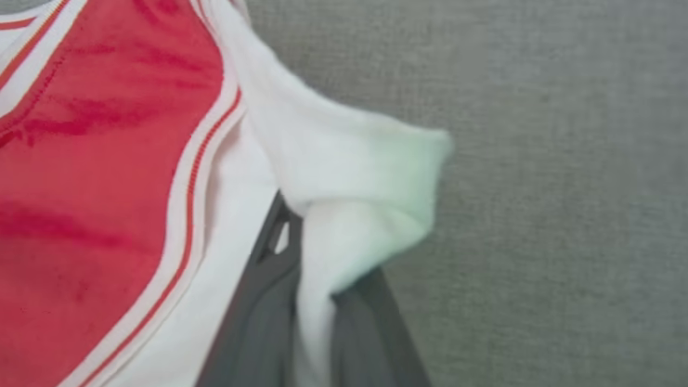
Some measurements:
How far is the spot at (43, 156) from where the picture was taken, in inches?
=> about 7 in
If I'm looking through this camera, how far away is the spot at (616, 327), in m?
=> about 0.16 m
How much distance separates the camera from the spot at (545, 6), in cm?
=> about 19 cm
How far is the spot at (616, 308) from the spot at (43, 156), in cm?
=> about 22 cm
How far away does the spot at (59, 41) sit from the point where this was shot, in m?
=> about 0.16 m
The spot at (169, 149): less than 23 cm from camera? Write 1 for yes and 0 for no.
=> 1
